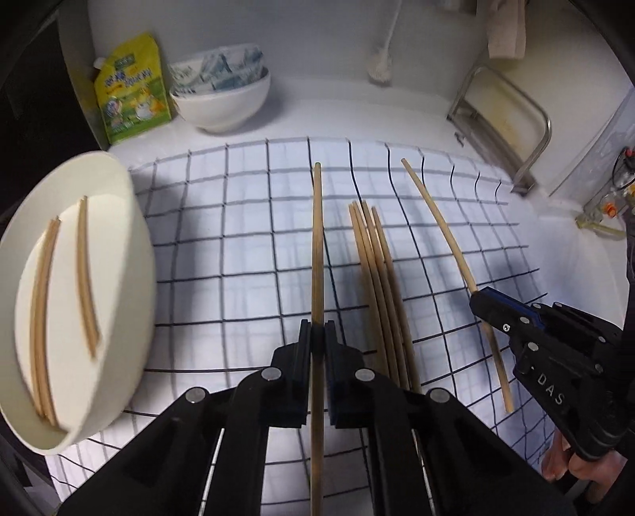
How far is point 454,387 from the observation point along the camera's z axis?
0.175m

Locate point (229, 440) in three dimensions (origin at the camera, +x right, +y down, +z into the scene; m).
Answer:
(-0.023, 0.045, 0.048)

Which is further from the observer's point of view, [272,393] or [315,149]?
[315,149]

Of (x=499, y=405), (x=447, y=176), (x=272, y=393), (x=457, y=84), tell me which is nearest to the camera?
(x=272, y=393)

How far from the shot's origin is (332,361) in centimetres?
8.8

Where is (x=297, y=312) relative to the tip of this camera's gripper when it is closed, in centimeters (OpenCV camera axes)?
(-1.5, 0.2, 6.1)

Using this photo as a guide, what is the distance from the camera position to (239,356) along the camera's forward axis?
170mm

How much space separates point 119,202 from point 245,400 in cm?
24.7

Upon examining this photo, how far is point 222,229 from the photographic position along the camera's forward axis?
0.215 meters

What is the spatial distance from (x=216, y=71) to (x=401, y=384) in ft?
1.153

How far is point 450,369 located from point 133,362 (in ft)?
0.839

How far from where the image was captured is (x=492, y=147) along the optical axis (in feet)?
1.144

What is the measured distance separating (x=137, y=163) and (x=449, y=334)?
43.6 cm

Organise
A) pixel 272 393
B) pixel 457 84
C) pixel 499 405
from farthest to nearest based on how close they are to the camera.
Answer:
pixel 457 84
pixel 499 405
pixel 272 393

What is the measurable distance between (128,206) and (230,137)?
210 millimetres

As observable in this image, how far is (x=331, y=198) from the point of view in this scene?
24.6 centimetres

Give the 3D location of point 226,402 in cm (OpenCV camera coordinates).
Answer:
(-3.2, 4.7, 7.0)

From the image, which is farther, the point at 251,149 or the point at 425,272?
the point at 251,149

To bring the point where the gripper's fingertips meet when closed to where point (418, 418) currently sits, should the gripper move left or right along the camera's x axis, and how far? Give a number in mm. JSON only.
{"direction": "right", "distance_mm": 34}

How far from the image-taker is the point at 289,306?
0.193m

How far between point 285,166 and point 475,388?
305mm

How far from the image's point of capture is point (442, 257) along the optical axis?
23.3cm

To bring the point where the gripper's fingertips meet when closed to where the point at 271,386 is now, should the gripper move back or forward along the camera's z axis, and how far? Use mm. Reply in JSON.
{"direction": "back", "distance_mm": 57}

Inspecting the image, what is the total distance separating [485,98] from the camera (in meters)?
0.288

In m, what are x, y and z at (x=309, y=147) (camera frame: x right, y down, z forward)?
(-0.009, -0.134, 0.253)

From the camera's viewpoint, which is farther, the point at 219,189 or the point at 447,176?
the point at 447,176

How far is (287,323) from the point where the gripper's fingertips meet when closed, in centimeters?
6.1
